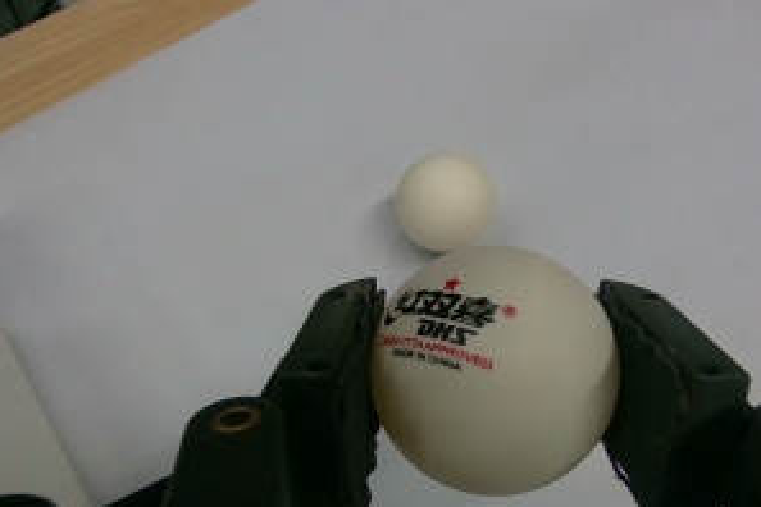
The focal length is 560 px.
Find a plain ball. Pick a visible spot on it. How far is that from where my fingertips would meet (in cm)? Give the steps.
Where the fingertips would meet: at (483, 344), depth ≈ 11.4 cm
Plain ball: at (444, 201), depth ≈ 21.1 cm
Forward = object depth − fingertip depth = 21.1 − 11.4 = 9.7 cm
Right of the fingertips ≈ -0.6 cm
Down from the fingertips ≈ -4.8 cm
Straight-line distance = √(forward² + right² + down²) = √(9.7² + (-0.6)² + (-4.8)²) = 10.8 cm
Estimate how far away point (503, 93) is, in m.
0.277
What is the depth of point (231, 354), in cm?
22.2
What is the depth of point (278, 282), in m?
0.235
